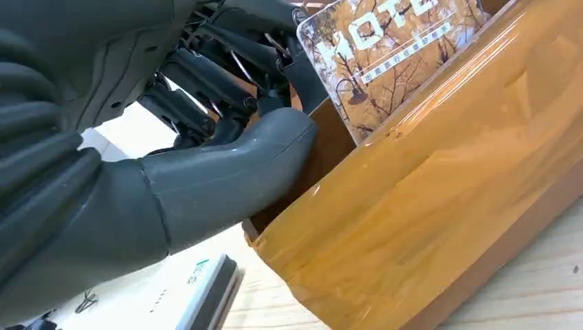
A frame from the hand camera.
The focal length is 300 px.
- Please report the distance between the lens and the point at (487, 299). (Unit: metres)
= 0.110
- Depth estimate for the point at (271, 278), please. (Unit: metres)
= 0.222
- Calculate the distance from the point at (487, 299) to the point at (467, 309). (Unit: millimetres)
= 8
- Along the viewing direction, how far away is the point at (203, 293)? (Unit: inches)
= 8.9
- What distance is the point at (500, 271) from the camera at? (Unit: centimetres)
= 11.3
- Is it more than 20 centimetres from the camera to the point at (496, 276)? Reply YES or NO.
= NO
